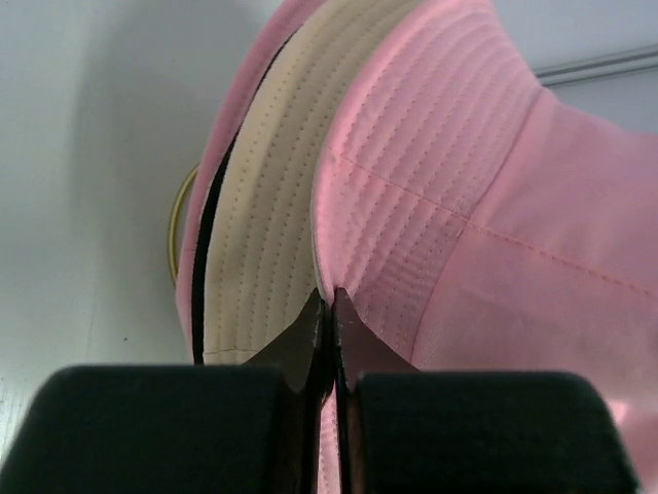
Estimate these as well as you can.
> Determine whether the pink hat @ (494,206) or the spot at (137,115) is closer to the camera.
pink hat @ (494,206)
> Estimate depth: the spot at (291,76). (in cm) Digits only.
14.1
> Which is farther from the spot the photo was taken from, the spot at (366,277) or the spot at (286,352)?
spot at (366,277)
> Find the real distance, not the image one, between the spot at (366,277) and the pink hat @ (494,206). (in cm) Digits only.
7.3
